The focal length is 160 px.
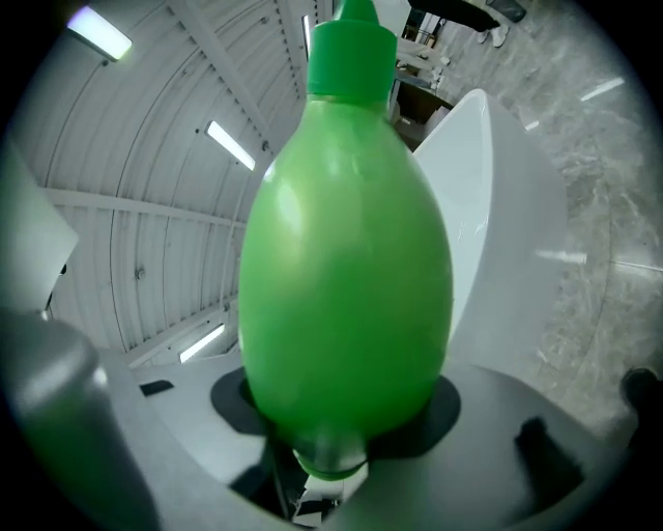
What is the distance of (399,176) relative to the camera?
0.076 metres

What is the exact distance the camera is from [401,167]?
0.077 metres

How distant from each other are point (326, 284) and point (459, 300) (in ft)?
1.221

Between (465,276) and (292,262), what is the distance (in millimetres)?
392

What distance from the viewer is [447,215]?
41.1 cm

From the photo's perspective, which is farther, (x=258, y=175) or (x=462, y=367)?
(x=258, y=175)

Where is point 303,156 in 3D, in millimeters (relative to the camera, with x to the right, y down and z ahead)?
(-18, -63, 77)

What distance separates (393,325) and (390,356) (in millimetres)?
18

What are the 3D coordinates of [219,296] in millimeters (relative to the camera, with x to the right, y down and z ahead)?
(-2456, 642, 2851)

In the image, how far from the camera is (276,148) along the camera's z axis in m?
3.205

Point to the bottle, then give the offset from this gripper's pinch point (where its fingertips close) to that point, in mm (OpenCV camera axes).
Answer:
[346,258], offset (13, -56, -32)

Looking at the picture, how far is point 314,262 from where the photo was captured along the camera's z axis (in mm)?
74

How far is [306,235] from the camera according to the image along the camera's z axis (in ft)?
0.245

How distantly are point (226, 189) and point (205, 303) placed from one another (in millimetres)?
2147

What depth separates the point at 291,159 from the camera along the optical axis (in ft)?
0.257

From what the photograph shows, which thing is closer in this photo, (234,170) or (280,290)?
(280,290)

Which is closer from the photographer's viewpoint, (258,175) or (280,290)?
(280,290)

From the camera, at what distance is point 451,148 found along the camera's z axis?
0.408 metres
